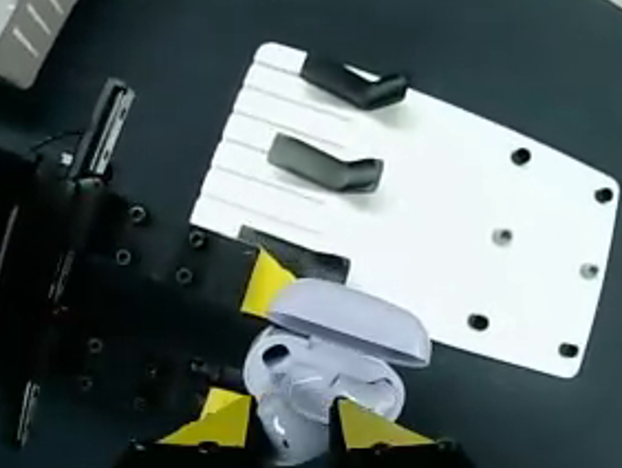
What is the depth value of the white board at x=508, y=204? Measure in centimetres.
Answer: 30.7 centimeters
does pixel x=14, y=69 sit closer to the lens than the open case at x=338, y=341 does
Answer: no
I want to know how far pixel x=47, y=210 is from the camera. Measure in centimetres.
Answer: 12.8 centimeters
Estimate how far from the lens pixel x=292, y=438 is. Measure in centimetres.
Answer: 11.2 centimeters
